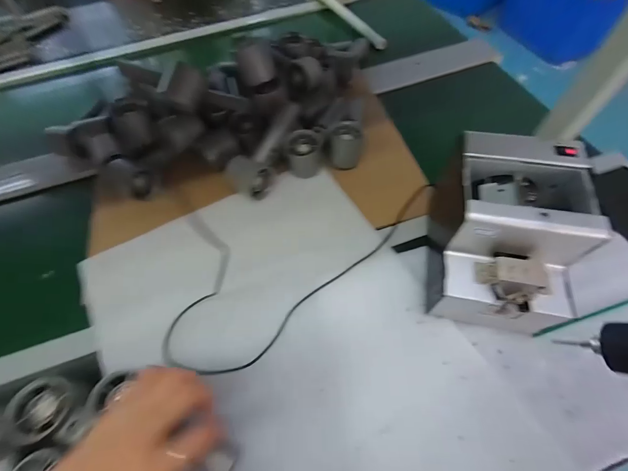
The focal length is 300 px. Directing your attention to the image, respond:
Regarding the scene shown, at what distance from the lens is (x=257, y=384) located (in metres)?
0.341

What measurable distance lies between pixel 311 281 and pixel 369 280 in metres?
0.077

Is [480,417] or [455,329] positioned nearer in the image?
[480,417]

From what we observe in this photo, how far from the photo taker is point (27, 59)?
0.761 metres

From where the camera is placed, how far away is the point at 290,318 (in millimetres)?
378

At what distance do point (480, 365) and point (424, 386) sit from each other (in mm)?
68

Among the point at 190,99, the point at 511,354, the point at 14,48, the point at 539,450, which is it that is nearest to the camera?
the point at 539,450

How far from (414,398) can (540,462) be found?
0.391ft

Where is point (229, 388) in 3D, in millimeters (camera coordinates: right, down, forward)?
(-94, 169, 327)

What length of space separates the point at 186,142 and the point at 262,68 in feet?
0.556

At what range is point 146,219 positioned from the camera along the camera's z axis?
503 mm

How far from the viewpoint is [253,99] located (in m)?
0.486

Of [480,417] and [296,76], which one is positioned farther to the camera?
[296,76]

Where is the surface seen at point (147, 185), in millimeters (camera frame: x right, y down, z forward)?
(-271, -82, 481)

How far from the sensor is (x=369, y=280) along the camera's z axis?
39.6cm

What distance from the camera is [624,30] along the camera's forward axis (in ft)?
0.860

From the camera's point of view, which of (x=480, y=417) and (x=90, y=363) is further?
(x=90, y=363)

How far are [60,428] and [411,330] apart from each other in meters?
0.395

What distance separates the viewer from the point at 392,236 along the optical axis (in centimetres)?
43.1

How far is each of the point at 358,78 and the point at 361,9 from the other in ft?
1.024

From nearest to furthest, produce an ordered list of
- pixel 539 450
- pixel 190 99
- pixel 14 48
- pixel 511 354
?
pixel 539 450 < pixel 511 354 < pixel 190 99 < pixel 14 48

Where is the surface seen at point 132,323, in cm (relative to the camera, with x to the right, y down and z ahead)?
(-24.4, 11.8, 39.7)

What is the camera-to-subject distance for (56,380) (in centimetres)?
32.6
